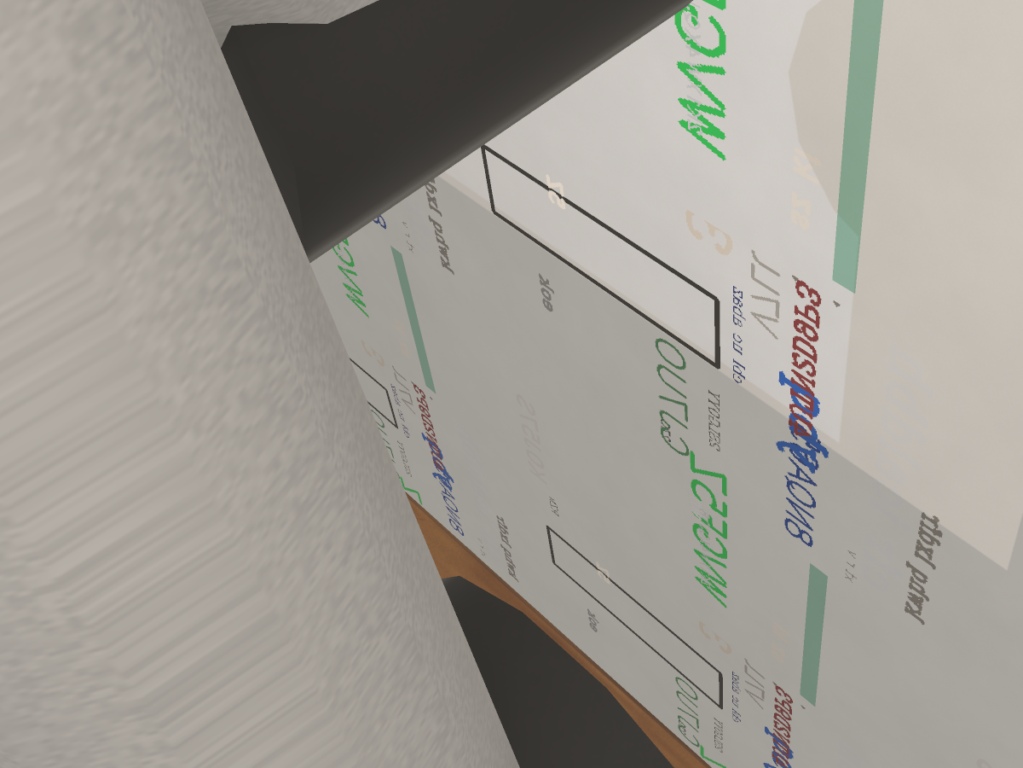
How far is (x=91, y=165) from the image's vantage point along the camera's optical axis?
11.2 centimetres

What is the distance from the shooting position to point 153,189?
0.119m

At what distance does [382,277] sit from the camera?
3.098ft

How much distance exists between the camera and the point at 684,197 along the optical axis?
607 millimetres

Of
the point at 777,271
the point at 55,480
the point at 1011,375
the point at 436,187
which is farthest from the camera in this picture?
the point at 436,187

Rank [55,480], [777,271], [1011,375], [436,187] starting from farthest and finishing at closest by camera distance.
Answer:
[436,187] > [777,271] > [1011,375] > [55,480]

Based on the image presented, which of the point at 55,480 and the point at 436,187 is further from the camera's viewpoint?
the point at 436,187

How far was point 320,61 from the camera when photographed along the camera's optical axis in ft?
0.615

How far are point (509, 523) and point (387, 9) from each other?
86.3 centimetres

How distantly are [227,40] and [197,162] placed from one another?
0.215 feet

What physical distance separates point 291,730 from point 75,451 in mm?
46

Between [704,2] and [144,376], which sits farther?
[704,2]

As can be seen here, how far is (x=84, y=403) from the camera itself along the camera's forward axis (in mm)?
119

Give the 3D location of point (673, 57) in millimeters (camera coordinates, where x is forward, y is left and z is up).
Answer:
(555, -63, 127)

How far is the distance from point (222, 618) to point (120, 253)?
4.1 cm

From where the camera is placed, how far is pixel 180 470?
128mm

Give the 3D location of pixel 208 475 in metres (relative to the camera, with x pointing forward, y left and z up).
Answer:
(0.131, 0.028, -0.008)

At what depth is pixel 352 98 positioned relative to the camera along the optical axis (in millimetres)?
193

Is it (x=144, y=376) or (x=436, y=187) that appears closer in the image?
(x=144, y=376)

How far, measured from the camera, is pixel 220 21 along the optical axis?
0.176 metres

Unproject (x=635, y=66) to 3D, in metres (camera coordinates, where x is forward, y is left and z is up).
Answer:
(0.577, -0.050, 0.129)

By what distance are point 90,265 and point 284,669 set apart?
0.052 metres
